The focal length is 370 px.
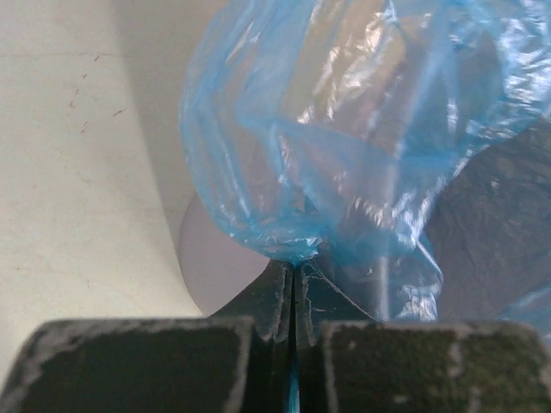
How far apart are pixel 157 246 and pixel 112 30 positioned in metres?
0.20

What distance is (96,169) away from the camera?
0.32m

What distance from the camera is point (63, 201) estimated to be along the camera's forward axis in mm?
308

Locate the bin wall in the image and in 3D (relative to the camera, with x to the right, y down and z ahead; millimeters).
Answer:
(209, 258), at (-64, 51, 368)

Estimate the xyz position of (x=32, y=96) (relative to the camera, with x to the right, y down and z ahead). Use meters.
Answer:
(-0.190, -0.086, 0.301)

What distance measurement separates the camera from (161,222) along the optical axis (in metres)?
0.35

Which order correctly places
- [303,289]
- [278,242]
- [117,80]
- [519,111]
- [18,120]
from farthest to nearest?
[117,80], [18,120], [519,111], [278,242], [303,289]

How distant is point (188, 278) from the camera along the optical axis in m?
0.36

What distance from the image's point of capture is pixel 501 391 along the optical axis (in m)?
0.03

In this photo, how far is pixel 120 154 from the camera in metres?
0.33

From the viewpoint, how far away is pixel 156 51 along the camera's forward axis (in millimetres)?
352

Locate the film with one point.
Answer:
[380, 129]

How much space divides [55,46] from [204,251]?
213mm

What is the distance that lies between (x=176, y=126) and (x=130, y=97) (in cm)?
4.6

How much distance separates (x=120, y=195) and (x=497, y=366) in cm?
33.7

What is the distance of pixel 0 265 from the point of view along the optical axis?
0.28m

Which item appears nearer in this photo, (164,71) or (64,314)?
(64,314)

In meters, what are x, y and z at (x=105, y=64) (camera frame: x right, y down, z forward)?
(-0.147, -0.123, 0.329)

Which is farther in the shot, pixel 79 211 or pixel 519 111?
pixel 79 211
